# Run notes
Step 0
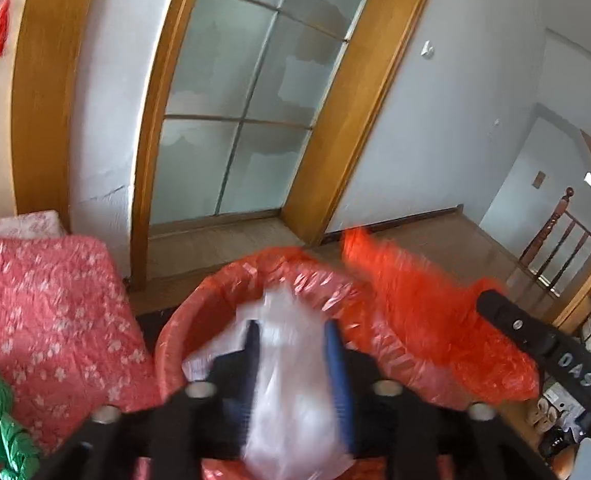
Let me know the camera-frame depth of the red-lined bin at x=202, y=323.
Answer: Around 26 cm
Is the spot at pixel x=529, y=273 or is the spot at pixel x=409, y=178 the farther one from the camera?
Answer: The spot at pixel x=529, y=273
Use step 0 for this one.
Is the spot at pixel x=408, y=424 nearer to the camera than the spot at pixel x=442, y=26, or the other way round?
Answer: The spot at pixel x=408, y=424
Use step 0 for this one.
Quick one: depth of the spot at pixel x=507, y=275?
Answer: Around 271 cm
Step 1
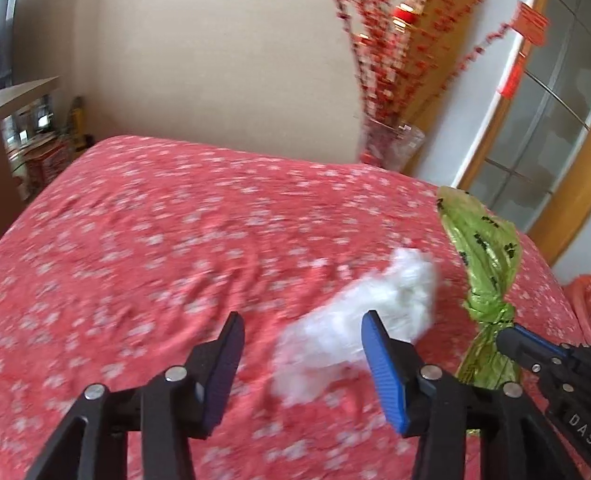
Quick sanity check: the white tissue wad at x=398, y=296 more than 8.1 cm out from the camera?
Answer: Yes
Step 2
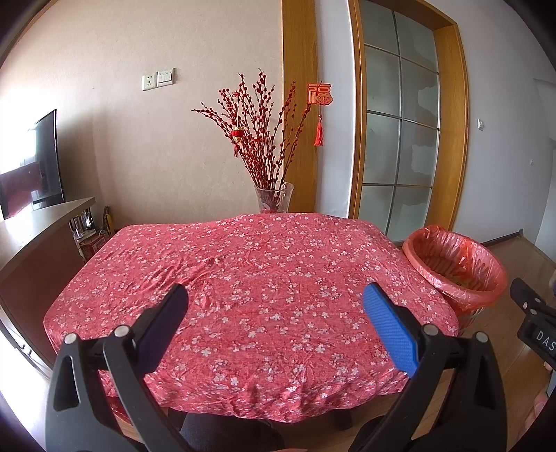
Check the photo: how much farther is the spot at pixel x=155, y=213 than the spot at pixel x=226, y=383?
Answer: Around 83 cm
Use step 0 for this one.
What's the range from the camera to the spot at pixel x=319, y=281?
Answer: Around 36 cm
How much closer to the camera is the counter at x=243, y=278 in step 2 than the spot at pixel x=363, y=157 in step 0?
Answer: 120 cm
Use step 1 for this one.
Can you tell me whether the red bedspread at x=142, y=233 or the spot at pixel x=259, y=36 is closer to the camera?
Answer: The red bedspread at x=142, y=233
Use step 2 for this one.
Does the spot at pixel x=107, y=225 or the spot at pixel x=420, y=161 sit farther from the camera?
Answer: The spot at pixel x=420, y=161
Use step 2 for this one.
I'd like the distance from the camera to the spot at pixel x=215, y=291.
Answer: Around 30 cm
